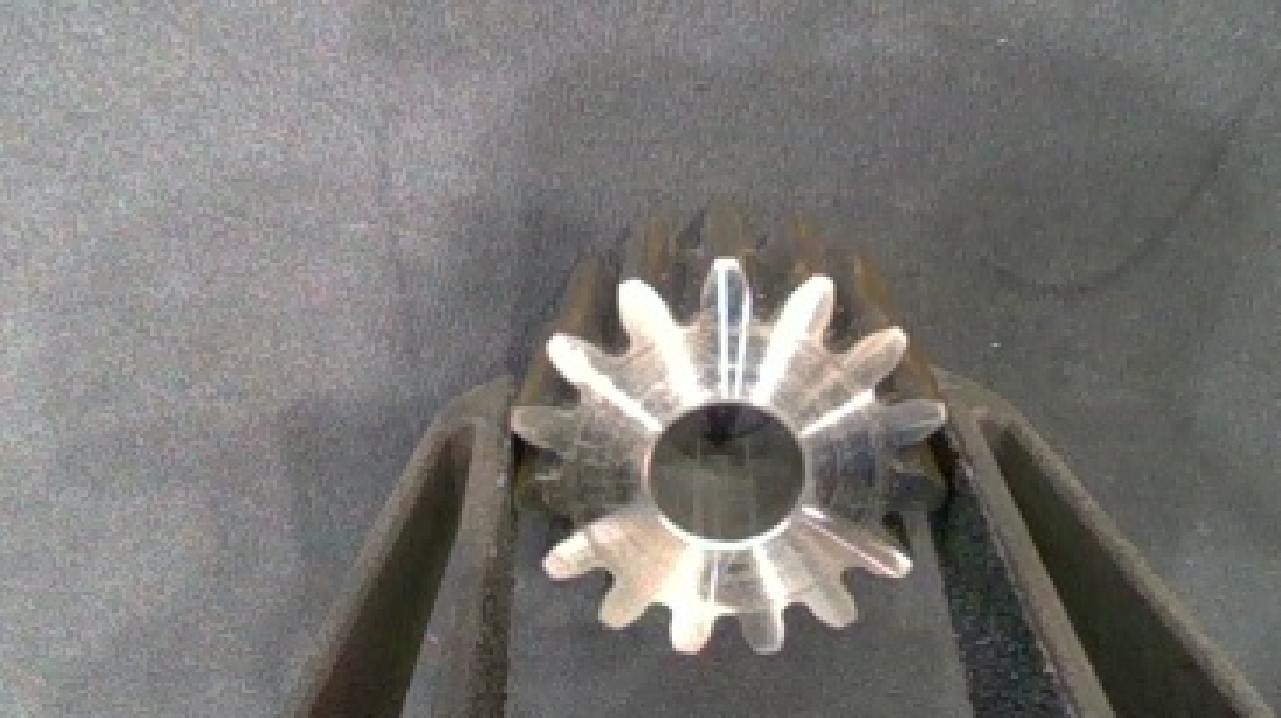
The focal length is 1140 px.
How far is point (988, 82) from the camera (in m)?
0.113
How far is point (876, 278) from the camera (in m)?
0.118
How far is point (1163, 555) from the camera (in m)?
0.135
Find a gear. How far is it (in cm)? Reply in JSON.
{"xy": [733, 513], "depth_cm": 11.0}
